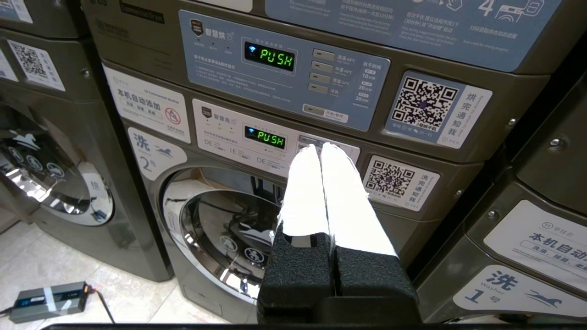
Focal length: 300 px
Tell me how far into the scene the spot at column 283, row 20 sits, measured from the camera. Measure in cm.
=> Approximately 34.8 cm
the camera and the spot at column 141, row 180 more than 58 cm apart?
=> Yes
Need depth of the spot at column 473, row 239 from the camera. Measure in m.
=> Approximately 0.469 m
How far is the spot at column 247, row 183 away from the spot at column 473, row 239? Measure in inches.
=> Approximately 15.8 in
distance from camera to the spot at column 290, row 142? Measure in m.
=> Approximately 0.465 m
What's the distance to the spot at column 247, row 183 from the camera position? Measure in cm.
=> Approximately 58.0 cm
